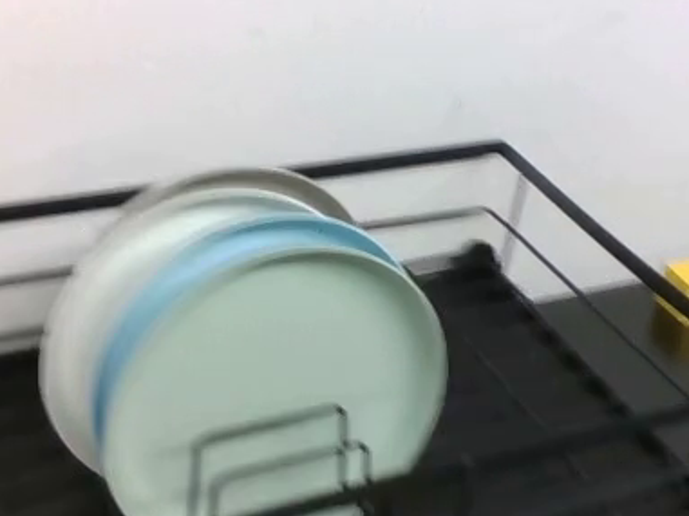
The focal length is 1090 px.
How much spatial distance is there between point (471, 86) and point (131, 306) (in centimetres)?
33.9

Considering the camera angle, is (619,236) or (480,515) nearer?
(480,515)

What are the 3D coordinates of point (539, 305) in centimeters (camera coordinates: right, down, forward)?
(16.3, 3.9, 91.0)

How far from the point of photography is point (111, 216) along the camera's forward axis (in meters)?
0.724

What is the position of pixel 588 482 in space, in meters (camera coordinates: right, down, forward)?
(0.157, 0.144, 0.702)

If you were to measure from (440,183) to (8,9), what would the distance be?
34.9 centimetres

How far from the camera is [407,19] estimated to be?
72.8cm

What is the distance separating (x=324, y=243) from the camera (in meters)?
0.560

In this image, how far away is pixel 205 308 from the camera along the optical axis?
0.552 metres

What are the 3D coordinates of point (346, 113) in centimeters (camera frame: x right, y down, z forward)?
(0.1, -9.9, 74.7)

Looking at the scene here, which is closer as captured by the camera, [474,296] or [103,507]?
[103,507]

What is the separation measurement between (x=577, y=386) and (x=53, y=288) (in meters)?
0.372

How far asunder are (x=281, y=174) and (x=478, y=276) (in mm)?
317

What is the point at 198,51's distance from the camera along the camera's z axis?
0.678m

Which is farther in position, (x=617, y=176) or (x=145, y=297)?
(x=617, y=176)

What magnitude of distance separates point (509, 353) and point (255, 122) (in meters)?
0.259

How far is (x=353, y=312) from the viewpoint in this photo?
59.1 centimetres

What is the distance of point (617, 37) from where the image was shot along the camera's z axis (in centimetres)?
80.9

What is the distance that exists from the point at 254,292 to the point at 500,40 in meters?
0.312

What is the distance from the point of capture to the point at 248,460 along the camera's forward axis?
0.602 metres

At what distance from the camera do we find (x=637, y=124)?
862 mm
